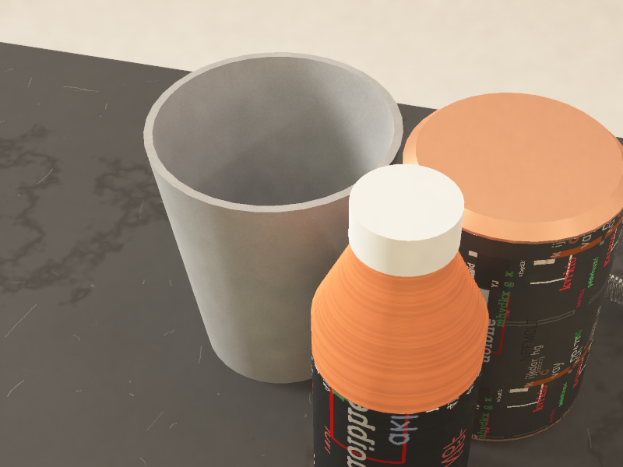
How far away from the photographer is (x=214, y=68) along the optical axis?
0.384m

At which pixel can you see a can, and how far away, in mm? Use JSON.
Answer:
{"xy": [529, 243], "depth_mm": 311}

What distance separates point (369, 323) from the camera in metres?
0.279

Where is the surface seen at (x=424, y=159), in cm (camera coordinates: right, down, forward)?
(3.6, -2.4, 33.3)

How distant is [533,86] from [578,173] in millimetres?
1503

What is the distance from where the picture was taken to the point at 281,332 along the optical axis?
0.379m

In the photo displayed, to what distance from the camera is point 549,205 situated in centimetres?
31.6

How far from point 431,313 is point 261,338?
119 millimetres

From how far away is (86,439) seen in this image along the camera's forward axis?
389mm

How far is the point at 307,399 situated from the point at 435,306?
0.137 m

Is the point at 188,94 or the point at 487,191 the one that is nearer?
the point at 487,191

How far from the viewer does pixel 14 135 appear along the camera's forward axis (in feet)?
1.719

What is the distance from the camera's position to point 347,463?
317 mm

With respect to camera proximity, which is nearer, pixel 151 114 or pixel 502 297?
pixel 502 297

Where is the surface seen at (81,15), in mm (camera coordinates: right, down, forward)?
(-436, -412, 1967)

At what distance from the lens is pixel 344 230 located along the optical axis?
34.5 centimetres

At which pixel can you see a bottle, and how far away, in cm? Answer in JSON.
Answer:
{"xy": [398, 329], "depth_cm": 27.7}

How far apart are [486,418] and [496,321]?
0.052m
